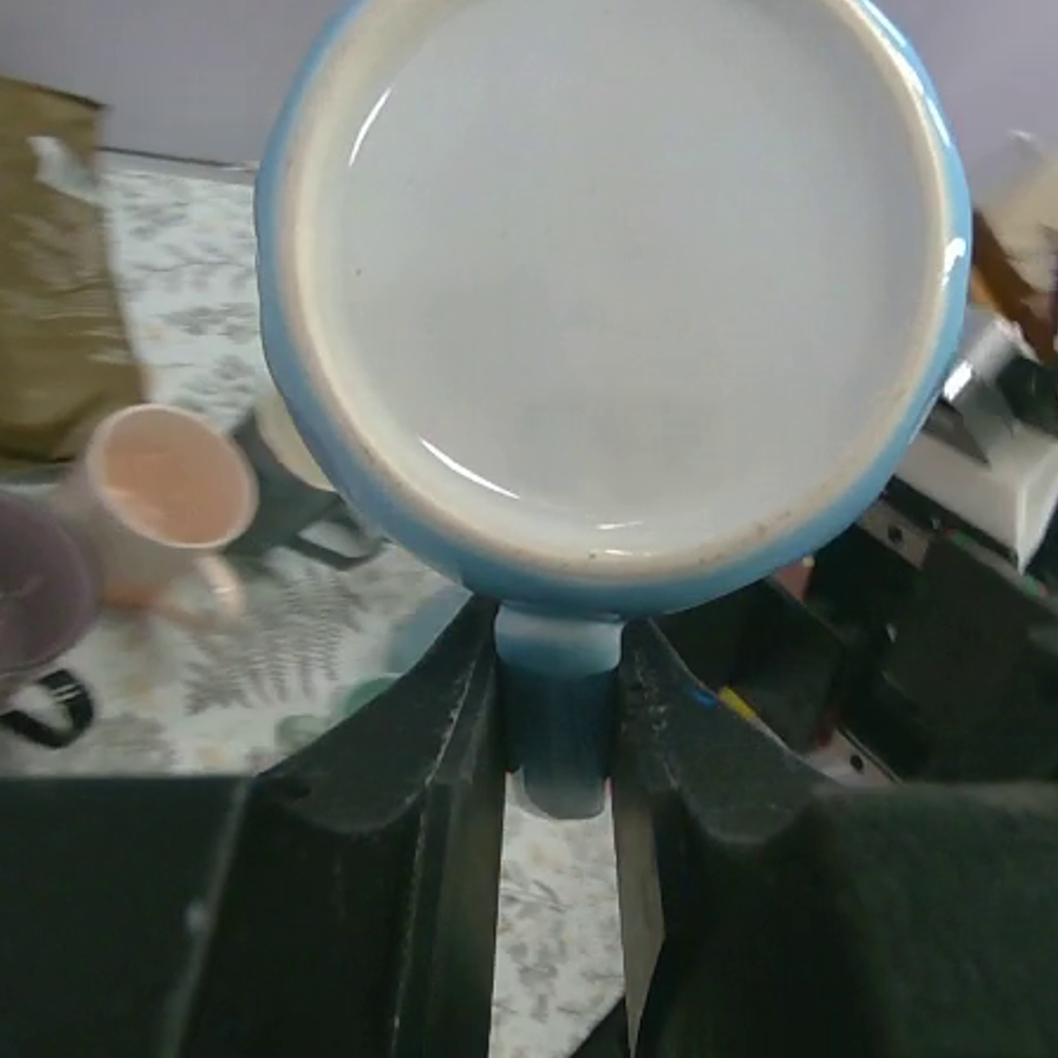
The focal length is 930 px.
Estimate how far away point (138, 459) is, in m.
0.509
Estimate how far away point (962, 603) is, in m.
0.242
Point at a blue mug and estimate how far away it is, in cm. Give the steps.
Location: (610, 256)
Edges: (309, 56), (845, 526)
Size in pixels = √((845 − 309)² + (526 − 56)²) = 713 px
Physical size ≈ 8.4 cm
Distance from the camera = focal length × physical size / size in pixels = 930 × 8.4 / 713 = 11.0 cm
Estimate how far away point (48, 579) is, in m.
0.448
